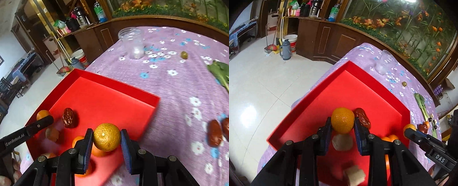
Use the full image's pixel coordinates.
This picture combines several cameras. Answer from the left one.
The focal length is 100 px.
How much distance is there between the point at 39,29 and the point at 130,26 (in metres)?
4.108

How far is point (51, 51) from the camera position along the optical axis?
3312mm

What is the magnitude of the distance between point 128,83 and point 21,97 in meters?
3.664

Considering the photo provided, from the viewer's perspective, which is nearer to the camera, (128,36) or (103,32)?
(128,36)

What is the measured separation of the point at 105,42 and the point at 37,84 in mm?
2326

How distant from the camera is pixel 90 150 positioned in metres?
0.085

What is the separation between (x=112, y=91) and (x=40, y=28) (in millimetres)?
4830

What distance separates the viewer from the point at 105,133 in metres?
0.103

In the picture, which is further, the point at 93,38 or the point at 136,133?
the point at 93,38

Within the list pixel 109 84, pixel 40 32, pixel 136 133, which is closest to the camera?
pixel 136 133

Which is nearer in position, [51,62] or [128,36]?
[128,36]

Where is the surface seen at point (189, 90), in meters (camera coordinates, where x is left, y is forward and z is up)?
(-0.165, 0.184, 0.010)

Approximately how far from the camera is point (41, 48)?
8.409ft

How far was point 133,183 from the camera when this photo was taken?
0.354 ft

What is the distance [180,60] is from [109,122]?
0.265 m

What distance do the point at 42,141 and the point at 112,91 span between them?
0.209 meters

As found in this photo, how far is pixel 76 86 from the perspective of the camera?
27.2 centimetres

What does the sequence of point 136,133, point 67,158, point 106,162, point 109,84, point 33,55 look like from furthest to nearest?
point 33,55 > point 109,84 > point 136,133 > point 106,162 > point 67,158

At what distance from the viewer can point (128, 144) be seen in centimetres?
8.7

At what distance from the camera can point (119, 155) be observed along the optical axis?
0.142 meters

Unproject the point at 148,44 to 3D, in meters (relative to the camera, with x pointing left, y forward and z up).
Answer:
(-0.131, 0.350, 0.188)

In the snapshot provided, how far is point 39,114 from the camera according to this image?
0.537 ft

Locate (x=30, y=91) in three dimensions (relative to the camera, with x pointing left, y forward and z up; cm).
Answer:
(237.9, 227.0, 12.3)
